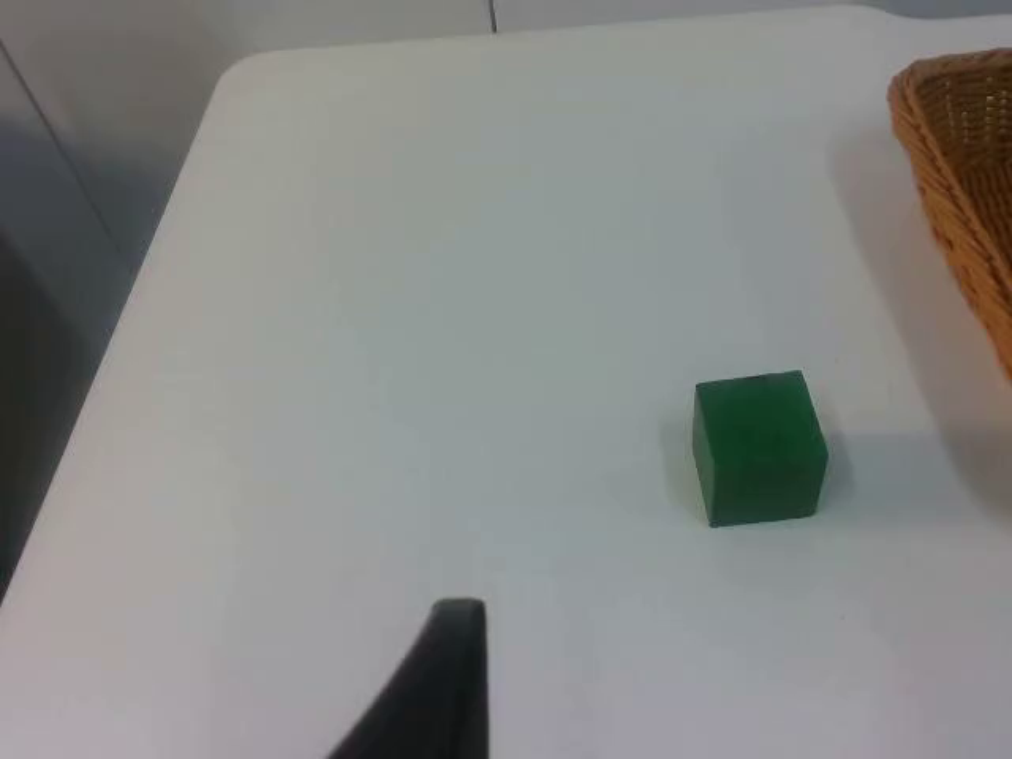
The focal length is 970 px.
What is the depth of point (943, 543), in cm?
43.6
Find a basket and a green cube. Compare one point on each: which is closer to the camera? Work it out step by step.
Basket: at (951, 101), depth ≈ 55.4 cm
Green cube: at (761, 454), depth ≈ 41.7 cm
Comparison: 41.7 < 55.4
Closer to the camera: green cube
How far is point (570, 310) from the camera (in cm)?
55.2
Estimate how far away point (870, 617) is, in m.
0.417
